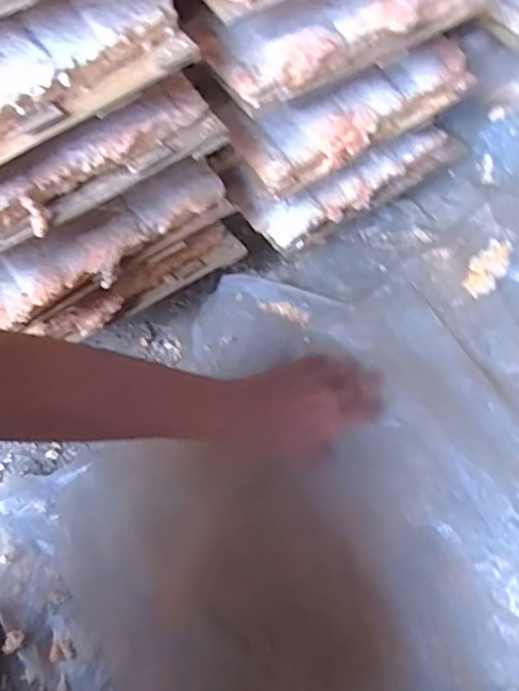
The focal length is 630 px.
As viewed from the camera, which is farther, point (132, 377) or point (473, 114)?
point (473, 114)

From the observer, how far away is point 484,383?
0.56 m

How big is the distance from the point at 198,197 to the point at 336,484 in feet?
0.87

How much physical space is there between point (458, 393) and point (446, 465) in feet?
0.22

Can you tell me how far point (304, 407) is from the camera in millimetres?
479

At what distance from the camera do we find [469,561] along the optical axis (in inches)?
19.54

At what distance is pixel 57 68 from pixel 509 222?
426mm

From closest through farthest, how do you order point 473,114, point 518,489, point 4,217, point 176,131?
point 4,217 → point 176,131 → point 518,489 → point 473,114

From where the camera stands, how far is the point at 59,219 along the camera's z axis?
42.1cm

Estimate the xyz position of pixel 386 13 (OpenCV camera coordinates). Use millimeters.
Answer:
(92, -240, 462)

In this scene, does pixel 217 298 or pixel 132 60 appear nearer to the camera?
pixel 132 60

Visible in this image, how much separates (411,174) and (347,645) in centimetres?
44.0

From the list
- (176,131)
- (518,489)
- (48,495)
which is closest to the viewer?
(176,131)

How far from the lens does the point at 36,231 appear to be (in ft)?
1.35

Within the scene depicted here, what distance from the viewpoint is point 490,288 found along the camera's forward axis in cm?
58.6

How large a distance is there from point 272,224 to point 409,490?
275mm

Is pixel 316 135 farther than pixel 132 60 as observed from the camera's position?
Yes

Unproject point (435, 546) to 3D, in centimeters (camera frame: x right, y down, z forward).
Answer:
(14.1, 16.2, 50.0)

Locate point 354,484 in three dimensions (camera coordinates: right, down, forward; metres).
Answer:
(0.080, 0.116, 0.524)

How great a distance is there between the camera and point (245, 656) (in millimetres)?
474

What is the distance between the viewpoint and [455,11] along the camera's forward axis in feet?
1.61

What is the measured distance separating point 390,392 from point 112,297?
0.26m

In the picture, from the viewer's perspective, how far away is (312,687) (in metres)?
0.47
